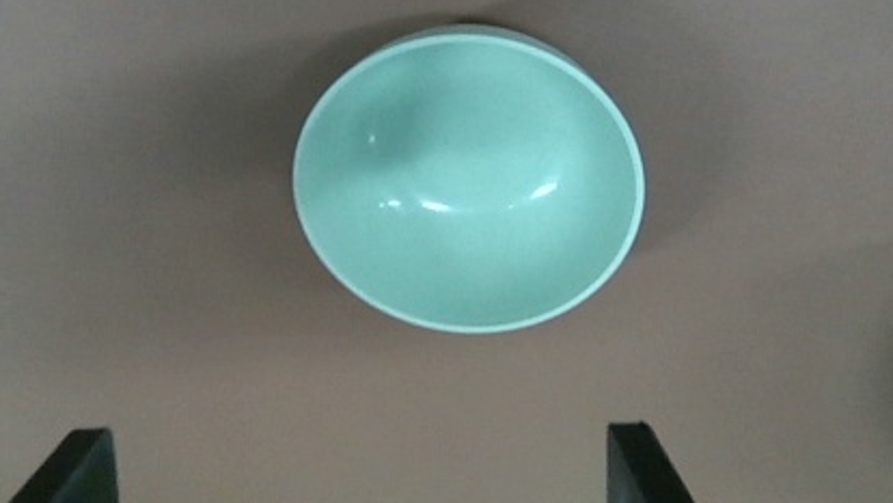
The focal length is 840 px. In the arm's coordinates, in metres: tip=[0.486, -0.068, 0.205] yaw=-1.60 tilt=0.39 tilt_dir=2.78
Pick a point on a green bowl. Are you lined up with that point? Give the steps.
Green bowl: pixel (469, 171)
Spot straight below the gripper: (452, 43)
Offset right in the picture ≈ 0.007 m
Offset up in the picture ≈ -0.063 m
Picture right, in the arm's axes = (cos(yaw), sin(yaw)) = (cos(-1.60), sin(-1.60)) = (-0.029, -1.000)
Picture up, in the arm's axes = (-sin(yaw), cos(yaw)) = (1.000, -0.029)
Move = offset right × picture right + offset up × picture up = 0.007 × (-0.029, -1.000) + (-0.063) × (1.000, -0.029) = (-0.063, -0.005) m
New position = tip + move = (0.486, -0.068) + (-0.063, -0.005) = (0.423, -0.073) m
Length of the move = √((-0.063)² + (-0.005)²) = 0.063 m
Lined up (within 0.02 m)? 0.063 ≥ 0.02, so no
